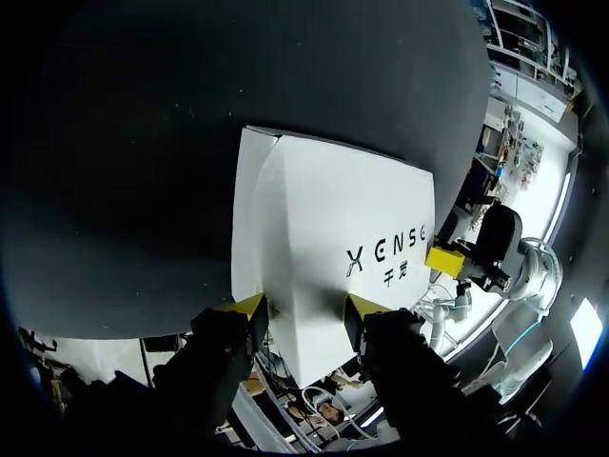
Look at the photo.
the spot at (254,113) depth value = 10.2 centimetres
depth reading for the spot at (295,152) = 8.6 centimetres
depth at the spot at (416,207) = 18.5 centimetres
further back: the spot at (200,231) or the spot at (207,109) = The spot at (200,231)
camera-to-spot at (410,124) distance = 18.6 centimetres
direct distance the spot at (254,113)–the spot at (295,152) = 4.4 centimetres
